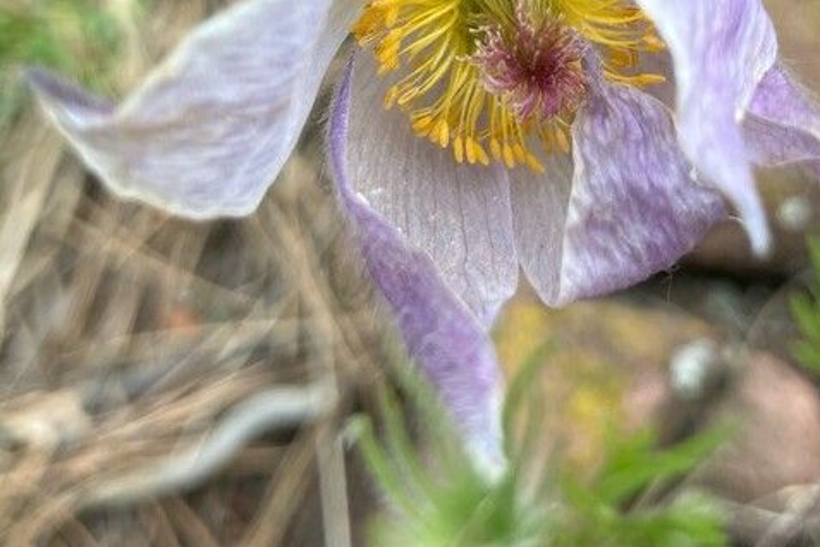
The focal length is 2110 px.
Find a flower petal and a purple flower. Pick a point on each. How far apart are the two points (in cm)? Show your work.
Flower petal: at (422, 301), depth ~ 16.6 cm
Purple flower: at (492, 79), depth ~ 18.1 cm
Difference in the image plane ~ 1.8 cm
Depth difference = 18.1 - 16.6 = 1.5 cm
Straight-line distance = sqrt(difference in the image plane**2 + depth difference**2) = sqrt(1.8**2 + 1.5**2) = 2.3 cm
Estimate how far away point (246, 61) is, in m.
0.153
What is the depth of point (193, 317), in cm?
23.6
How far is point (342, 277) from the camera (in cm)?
23.4
